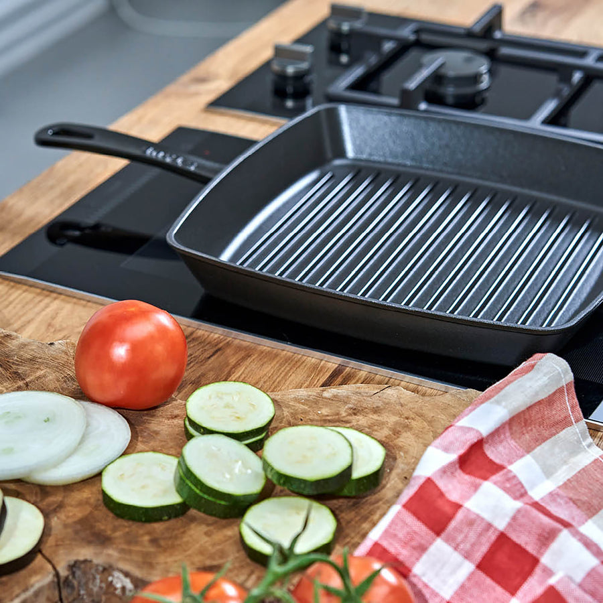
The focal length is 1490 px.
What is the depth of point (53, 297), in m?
1.12
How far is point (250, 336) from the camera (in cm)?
107.2
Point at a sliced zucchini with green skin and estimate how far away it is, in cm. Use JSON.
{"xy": [287, 526], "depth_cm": 86.6}
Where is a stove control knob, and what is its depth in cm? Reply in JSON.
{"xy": [292, 70], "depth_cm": 145.2}
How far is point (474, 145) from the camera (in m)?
1.29
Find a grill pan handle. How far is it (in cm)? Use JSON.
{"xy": [126, 149], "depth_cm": 120.7}
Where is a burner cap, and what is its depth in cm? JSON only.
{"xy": [458, 76], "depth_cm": 144.2}
